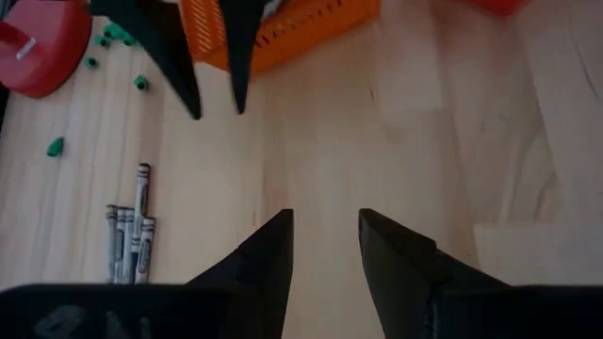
### How far does the TCP still need to travel forward to reach the level of the grey crayon at <149, 221>? Answer in cm. Answer in a sentence.
Looking down the gripper's axis, the fingertips are behind the grey crayon at <149, 221> by 13.6 cm.

### Quick one: is the grey crayon at <149, 221> leftward of the tool tip?
Yep

